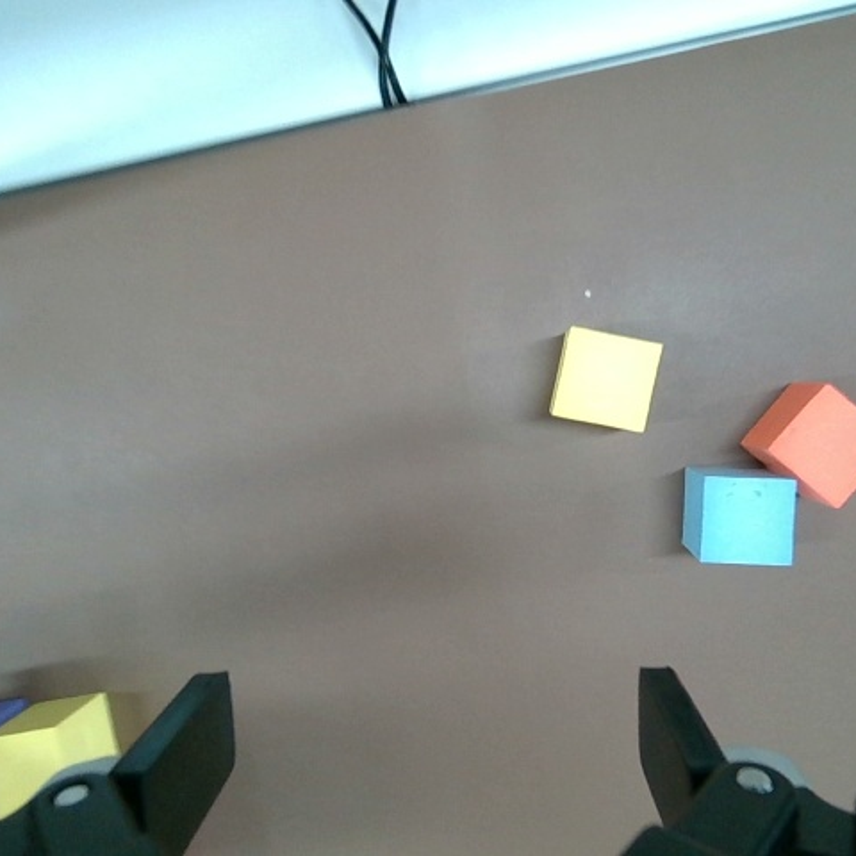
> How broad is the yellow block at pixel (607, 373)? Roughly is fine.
Around 6 centimeters.
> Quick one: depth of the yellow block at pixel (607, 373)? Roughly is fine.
Around 46 centimeters.
